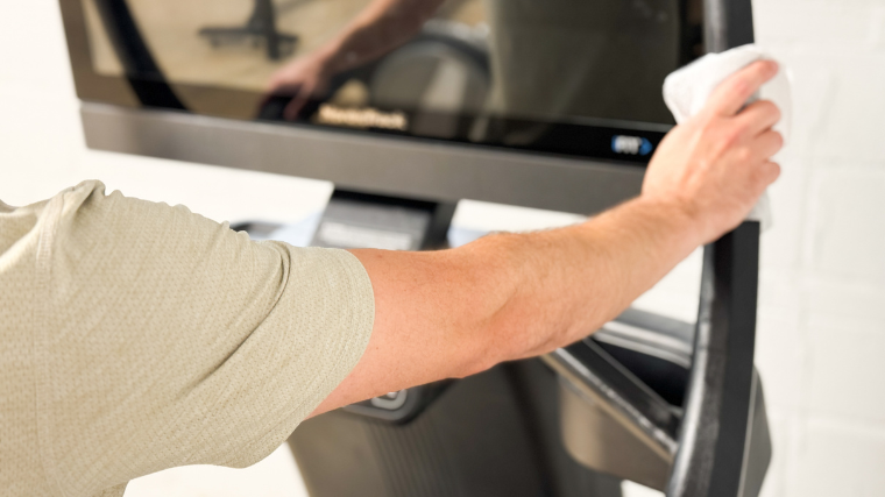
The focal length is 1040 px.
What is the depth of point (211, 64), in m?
1.221
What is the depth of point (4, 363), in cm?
72.8
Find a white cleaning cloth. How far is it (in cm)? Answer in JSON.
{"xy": [710, 77], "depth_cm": 96.8}
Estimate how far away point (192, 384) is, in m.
0.773
